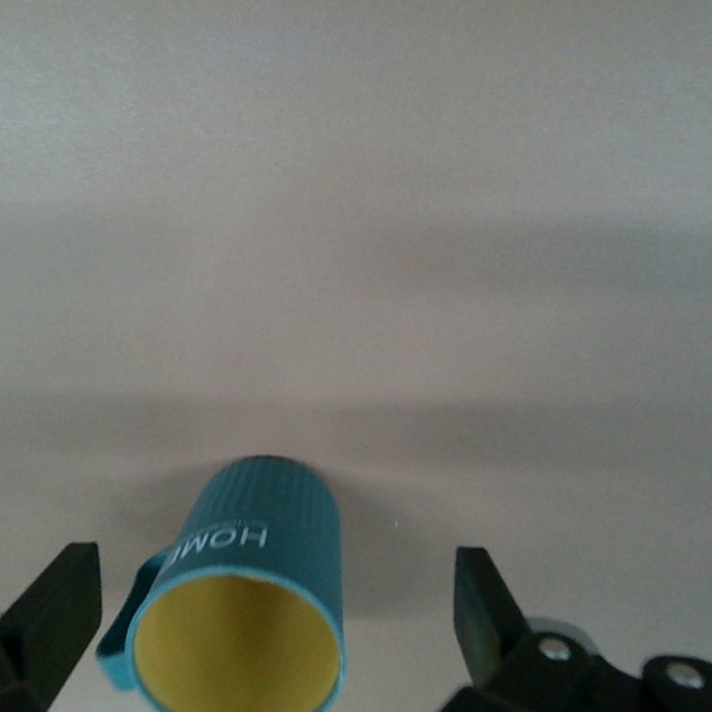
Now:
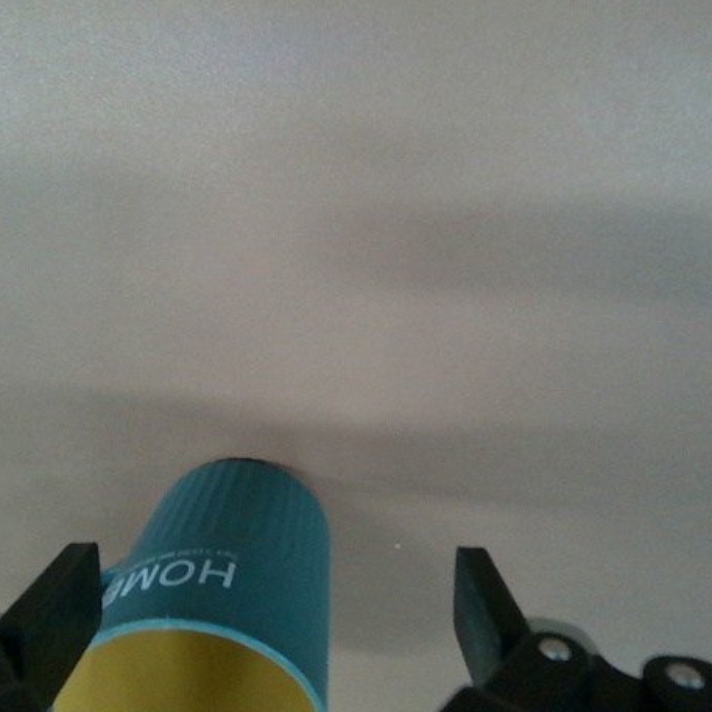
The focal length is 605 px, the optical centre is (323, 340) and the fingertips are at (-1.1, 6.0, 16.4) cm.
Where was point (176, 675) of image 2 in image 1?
[229, 616]
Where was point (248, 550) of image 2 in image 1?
[276, 521]
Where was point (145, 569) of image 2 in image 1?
[197, 537]
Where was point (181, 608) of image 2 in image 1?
[230, 560]
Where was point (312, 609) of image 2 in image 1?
[328, 566]
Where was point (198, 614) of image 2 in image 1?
[243, 563]
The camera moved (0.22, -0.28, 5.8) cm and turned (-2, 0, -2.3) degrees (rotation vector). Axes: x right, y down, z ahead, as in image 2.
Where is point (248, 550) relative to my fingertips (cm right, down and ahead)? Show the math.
Same point in image 1: (276, 521)
Lens distortion: small
Without the rotation = (276, 521) rotated by (2, 0, 2.3) degrees = (270, 496)
Parallax in y = 496 − 550 = -54 px
Pixels from centre = 496 − 340 = 156 px
Depth = (focal length × move down − pixels from centre × move ahead) ÷ parallax = (605 × (-0.28) − 156 × 5.8) ÷ (-54) = (-169.4 − 904.8) ÷ (-54) = -1074.2 ÷ (-54) = 19.9 cm
Right of the camera = (x − centre x) × depth ÷ focal length = (248 − 323) × 19.9 ÷ 605 = -2.5 cm
Down from the camera = (y − centre y) × depth ÷ focal length = (550 − 340) × 19.9 ÷ 605 = 6.9 cm
From the fingertips = (right, down, depth) − fingertips = (-2.5, 6.9, 19.9) − (-1.1, 6.0, 16.4) = (-1.4, 0.9, 3.5) cm
Between the fingers? no
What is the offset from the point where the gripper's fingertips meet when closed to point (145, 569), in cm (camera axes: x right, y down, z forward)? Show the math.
Same point in image 1: (197, 537)
Lens distortion: small
Without the rotation = (197, 537) rotated by (2, 0, 2.3) degrees = (191, 509)
Parallax in y = 509 − 569 = -60 px
Pixels from centre = 509 − 340 = 169 px
Depth = (focal length × move down − pixels from centre × move ahead) ÷ parallax = (605 × (-0.28) − 169 × 5.8) ÷ (-60) = (-169.4 − 980.2) ÷ (-60) = -1149.6 ÷ (-60) = 19.2 cm
Right of the camera = (x − centre x) × depth ÷ focal length = (145 − 323) × 19.2 ÷ 605 = -5.6 cm
Down from the camera = (y − centre y) × depth ÷ focal length = (569 − 340) × 19.2 ÷ 605 = 7.3 cm
From the fingertips = (right, down, depth) − fingertips = (-5.6, 7.3, 19.2) − (-1.1, 6.0, 16.4) = (-4.5, 1.3, 2.8) cm
Between the fingers? no
